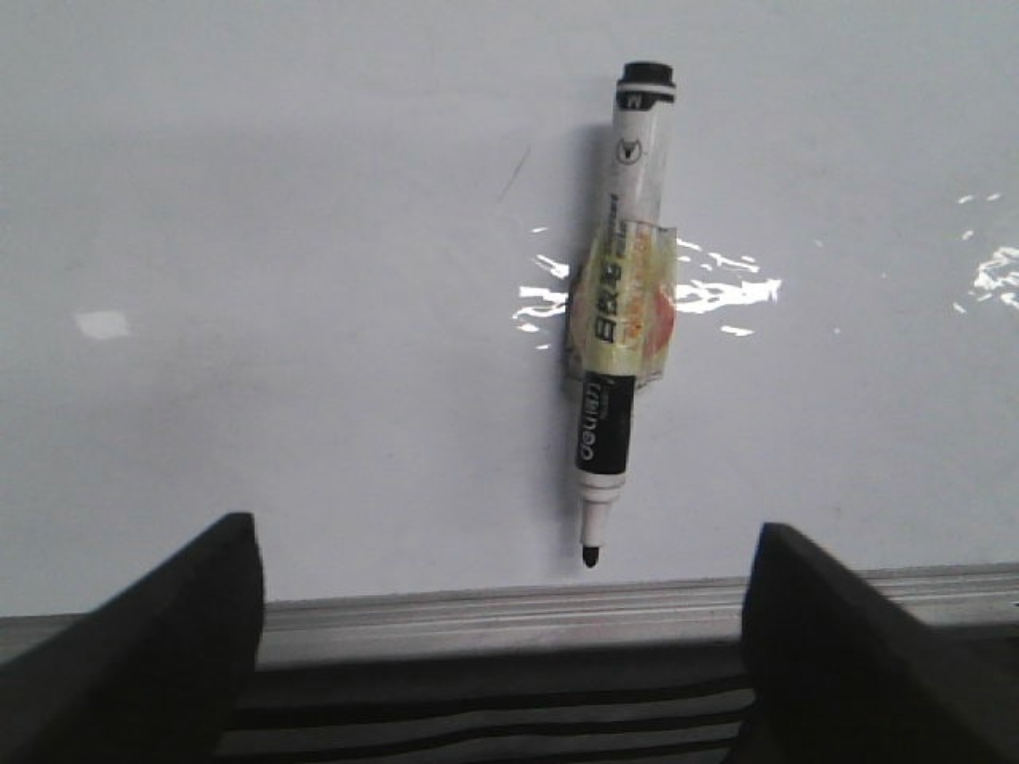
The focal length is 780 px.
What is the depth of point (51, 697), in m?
0.069
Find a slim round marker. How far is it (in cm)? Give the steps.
Position in the image: (645, 88)
Edges: (582, 557), (647, 63)
Apparent size = sqrt((647 - 582)**2 + (557 - 63)**2) = 498 px
True size ~ 13.3 cm
Depth = focal length * true size / apparent size = 780 * 13.3 / 498 = 20.8 cm
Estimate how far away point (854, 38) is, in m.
0.225
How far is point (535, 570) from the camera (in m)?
0.241
